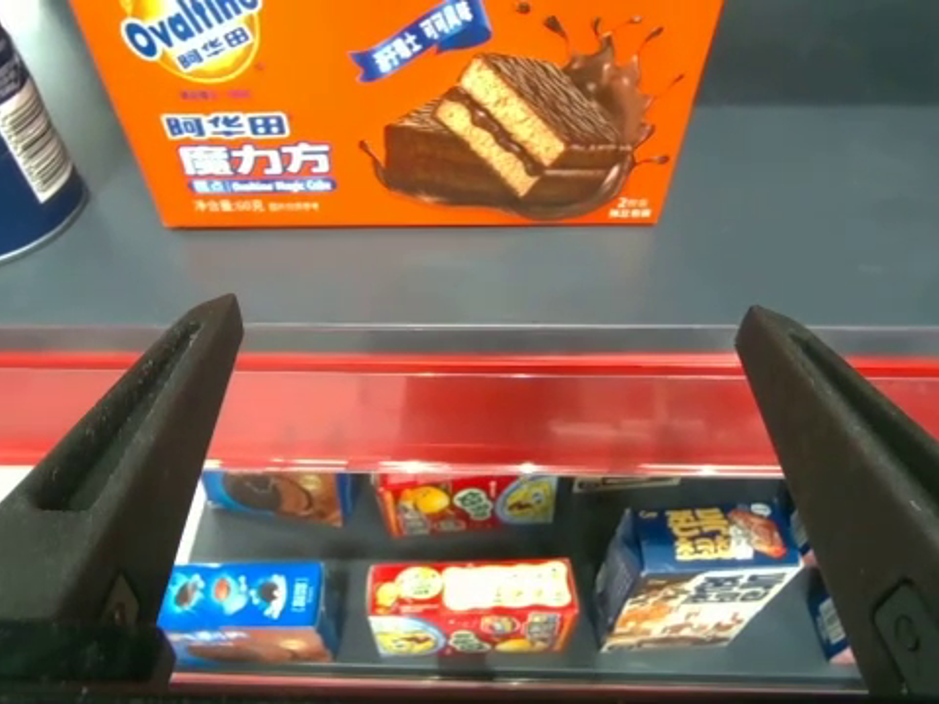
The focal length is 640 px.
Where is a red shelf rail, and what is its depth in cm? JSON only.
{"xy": [591, 413], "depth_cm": 19.6}
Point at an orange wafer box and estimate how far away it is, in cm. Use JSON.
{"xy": [317, 110], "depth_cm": 20.1}
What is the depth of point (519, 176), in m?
0.213
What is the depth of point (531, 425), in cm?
19.9
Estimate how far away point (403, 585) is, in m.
0.486
